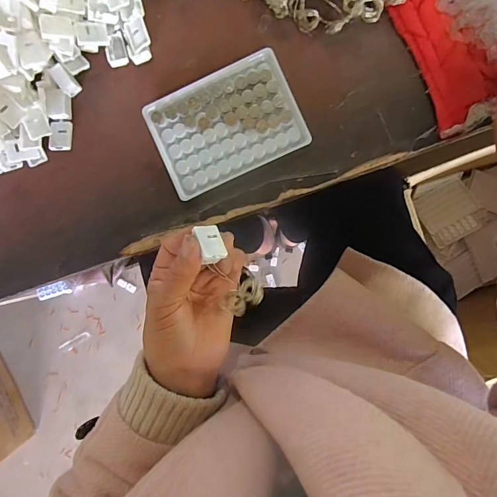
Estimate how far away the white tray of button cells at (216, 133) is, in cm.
34.1
